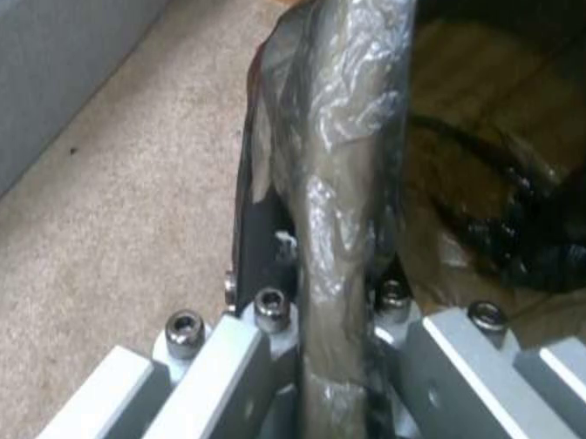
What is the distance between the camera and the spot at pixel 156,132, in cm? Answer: 61.7 centimeters from the camera.
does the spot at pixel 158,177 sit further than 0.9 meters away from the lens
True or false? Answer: False.
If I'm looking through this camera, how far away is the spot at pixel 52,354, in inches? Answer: It's 16.8 inches away.
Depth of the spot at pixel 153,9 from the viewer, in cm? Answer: I'd say 72.3 centimeters.
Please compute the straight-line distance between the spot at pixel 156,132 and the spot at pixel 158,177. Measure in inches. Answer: It's about 2.8 inches.
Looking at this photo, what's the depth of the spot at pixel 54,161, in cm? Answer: Around 56.5 centimeters.
